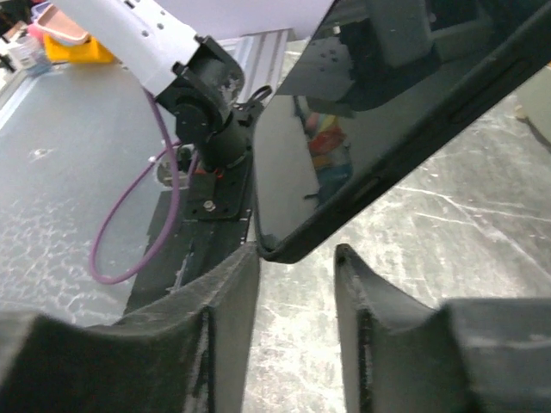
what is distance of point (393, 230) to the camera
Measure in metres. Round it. Close to 0.38 m.
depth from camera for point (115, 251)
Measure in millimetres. Around 463 mm.
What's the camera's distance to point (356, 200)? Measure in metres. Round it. Its depth is about 0.10 m.
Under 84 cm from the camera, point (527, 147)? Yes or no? yes
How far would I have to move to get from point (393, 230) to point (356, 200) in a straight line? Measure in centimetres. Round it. They're about 30 cm apart.
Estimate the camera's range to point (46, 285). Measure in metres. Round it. About 0.46 m.
